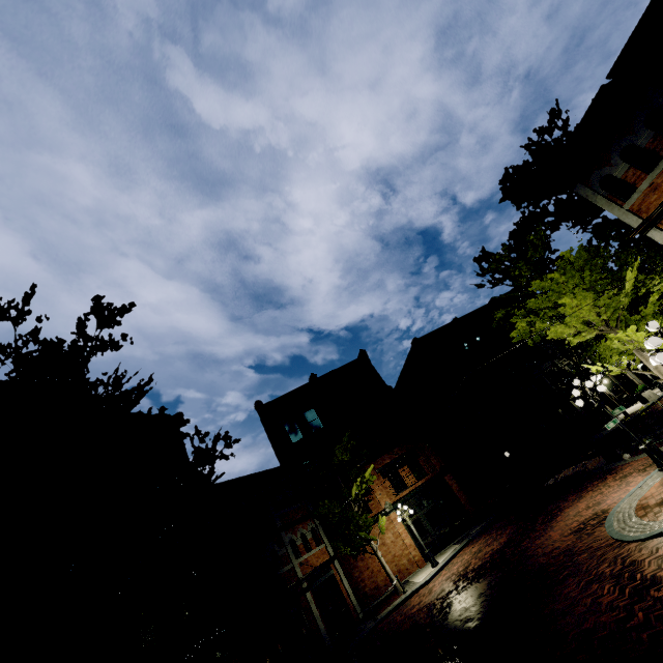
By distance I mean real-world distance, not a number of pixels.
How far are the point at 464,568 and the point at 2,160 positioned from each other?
113073 mm

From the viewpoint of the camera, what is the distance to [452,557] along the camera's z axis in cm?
1902

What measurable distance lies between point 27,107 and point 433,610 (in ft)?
392

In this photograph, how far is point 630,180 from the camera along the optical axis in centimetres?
1070

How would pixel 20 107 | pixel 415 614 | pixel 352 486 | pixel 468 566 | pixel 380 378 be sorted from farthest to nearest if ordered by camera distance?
pixel 20 107, pixel 380 378, pixel 352 486, pixel 468 566, pixel 415 614

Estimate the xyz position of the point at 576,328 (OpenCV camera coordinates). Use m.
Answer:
(10.07, -0.11, 13.62)

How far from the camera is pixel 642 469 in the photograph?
42.3 ft

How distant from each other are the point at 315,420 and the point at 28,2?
117 meters

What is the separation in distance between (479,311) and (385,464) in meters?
18.4

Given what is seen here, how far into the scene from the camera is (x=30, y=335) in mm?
5965

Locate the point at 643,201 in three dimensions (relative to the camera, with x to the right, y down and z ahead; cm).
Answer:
(1000, -416, 1062)

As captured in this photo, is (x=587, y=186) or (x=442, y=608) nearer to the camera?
(x=587, y=186)

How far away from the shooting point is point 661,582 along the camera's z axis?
6500 millimetres

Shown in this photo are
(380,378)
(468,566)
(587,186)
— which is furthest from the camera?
(380,378)

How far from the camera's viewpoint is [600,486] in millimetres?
14312

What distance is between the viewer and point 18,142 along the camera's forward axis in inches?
3076

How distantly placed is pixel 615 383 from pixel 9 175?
4656 inches

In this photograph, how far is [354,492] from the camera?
19.6 meters

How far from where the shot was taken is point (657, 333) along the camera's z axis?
763 centimetres

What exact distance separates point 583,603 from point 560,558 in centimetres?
339

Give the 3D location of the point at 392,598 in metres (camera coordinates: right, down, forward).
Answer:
(3.45, 15.19, 18.88)

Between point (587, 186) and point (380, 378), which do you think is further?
point (380, 378)

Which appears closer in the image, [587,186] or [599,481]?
[587,186]
